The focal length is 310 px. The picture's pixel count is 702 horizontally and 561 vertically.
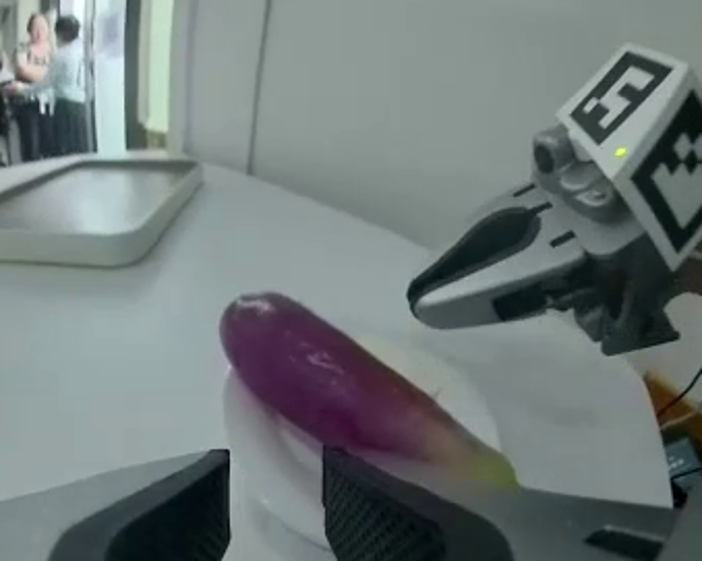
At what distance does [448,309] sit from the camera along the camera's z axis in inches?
7.75

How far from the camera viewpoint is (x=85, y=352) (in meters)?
0.144

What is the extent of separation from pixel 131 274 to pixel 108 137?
2109 millimetres

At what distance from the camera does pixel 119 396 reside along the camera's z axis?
0.427 ft

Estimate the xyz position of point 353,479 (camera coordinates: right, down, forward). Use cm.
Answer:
(0.3, 5.7, 8.2)

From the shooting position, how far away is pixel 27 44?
4.545ft

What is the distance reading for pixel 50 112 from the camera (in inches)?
69.84

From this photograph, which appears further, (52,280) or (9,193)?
(9,193)

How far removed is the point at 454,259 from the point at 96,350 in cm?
24.5

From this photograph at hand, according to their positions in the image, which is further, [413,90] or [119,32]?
[119,32]

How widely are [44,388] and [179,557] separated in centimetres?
13.8

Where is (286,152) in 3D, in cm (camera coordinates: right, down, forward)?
(-13.6, -29.5, 68.0)

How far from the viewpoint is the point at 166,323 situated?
0.622 ft

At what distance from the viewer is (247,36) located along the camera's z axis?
618mm

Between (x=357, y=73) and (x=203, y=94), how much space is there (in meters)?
0.467

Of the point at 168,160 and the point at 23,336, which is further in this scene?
the point at 168,160

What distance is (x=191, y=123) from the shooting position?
79.0 centimetres
